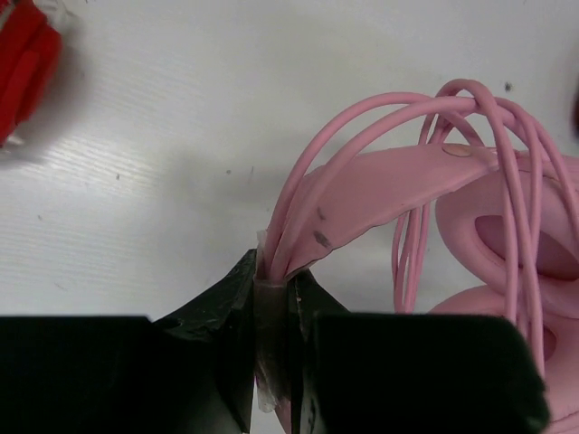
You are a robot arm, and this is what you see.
**Question:** Find the distance between the spot at x=423, y=155 and the camera.
**Answer:** roughly 0.132 m

**Question:** Does the spot at x=320, y=203 appear closer to the camera than the spot at x=63, y=50 in this picture?
**Answer:** yep

**Question:** Please determine how far apart the spot at x=137, y=71 and the spot at x=423, y=155 are.
**Answer:** roughly 0.250 m

